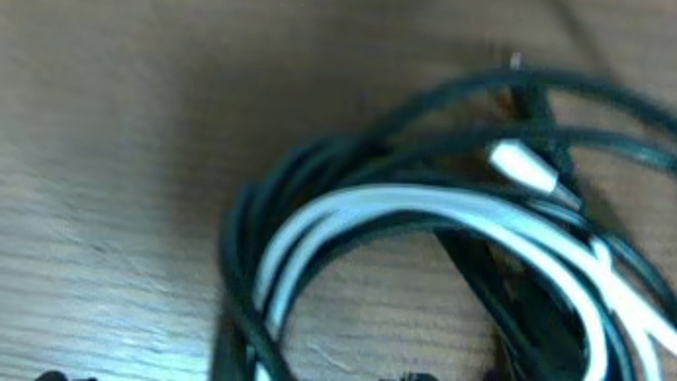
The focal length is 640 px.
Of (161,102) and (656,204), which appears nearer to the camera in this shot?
(161,102)

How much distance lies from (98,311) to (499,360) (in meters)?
0.106

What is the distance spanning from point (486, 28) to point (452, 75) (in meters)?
0.016

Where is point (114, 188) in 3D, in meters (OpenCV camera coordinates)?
(-0.058, 0.000, 0.158)

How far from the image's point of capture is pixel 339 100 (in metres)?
0.169

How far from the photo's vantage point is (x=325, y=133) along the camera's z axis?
0.168 metres

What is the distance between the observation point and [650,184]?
18.5 cm

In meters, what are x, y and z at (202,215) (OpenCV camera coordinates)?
(-0.036, 0.007, 0.162)

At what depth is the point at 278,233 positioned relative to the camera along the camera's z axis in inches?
5.66

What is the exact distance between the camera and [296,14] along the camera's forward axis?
167mm

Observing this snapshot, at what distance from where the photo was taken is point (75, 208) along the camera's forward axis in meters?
0.156

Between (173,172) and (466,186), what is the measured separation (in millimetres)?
72

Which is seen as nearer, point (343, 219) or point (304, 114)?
point (343, 219)

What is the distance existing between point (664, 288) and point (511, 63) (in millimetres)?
69

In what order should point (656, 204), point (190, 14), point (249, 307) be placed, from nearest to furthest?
point (249, 307) < point (190, 14) < point (656, 204)

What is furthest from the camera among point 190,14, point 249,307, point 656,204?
point 656,204

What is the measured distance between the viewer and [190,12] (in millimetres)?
161

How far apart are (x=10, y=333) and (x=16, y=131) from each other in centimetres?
5.2

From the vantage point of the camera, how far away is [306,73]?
167 mm

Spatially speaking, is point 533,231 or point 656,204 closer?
point 533,231

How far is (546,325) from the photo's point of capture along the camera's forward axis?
0.160 meters

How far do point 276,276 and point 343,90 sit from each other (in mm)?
54

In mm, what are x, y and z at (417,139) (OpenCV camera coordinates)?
(19, -13, 168)
